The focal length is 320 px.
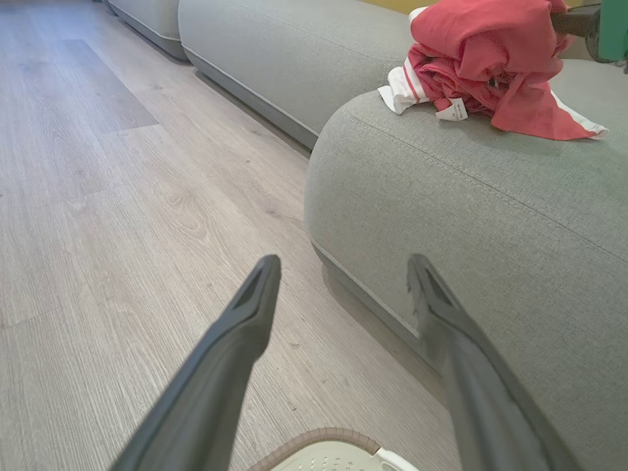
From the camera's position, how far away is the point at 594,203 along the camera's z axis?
0.859 feet

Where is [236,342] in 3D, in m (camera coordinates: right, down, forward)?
(-0.019, 0.026, 0.081)

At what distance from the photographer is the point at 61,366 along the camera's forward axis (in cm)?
48.8

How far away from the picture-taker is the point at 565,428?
0.29m

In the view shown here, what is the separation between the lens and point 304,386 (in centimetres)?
48.5

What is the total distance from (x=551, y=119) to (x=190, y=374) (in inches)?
16.32

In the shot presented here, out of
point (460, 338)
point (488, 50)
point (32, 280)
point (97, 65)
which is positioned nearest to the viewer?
point (460, 338)

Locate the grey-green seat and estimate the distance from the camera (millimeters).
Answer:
(524, 215), 278 millimeters

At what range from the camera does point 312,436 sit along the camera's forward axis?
30.3cm

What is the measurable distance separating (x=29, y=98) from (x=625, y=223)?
159.9cm

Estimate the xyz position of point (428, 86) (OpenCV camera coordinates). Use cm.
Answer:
(13.5, -17.8, 35.9)

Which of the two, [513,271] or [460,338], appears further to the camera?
[513,271]

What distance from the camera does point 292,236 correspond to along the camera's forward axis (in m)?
0.72

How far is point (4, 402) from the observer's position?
1.468 feet

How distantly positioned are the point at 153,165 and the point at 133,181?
83 mm

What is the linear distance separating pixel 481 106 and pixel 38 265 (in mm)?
772

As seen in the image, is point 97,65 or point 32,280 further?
point 97,65

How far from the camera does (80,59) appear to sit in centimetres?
147.5

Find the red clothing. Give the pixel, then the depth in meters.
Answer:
[492,65], 0.300 meters
